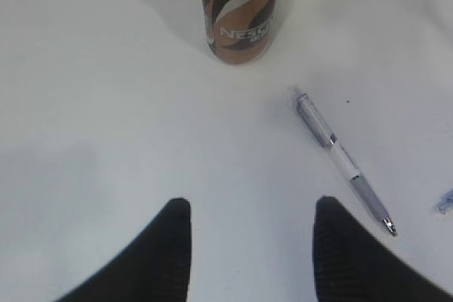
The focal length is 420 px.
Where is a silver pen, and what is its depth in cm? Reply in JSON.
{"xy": [306, 110], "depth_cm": 36.8}
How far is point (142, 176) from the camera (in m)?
0.356
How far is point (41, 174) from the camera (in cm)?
35.4
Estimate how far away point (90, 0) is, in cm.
40.4
